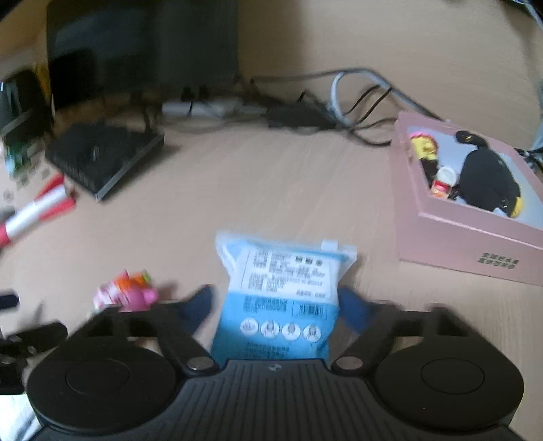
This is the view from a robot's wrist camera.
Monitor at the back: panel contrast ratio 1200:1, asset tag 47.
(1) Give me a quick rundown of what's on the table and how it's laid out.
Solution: A blue packet with rows of pale round marks stands in the middle, just beyond the dark gripper fingers. A pink open box holding a few items is on the right, and a small pink item sits to the left. Toward the back there are cables, a dark flat object and what looks like a monitor.
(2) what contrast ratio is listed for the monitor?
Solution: 1200:1
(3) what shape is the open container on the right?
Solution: Rectangular, box-like
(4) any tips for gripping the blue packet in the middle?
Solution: Grip gently by the sides, don't crush it
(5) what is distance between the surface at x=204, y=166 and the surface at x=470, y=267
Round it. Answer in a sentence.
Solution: The straight-line distance between the surface at x=204, y=166 and the surface at x=470, y=267 is 12 in.
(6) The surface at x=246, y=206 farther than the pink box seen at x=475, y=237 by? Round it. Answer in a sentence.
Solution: From the camera, the surface at x=246, y=206 is more distant than the pink box seen at x=475, y=237 by 4 in.
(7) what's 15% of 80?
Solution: 12
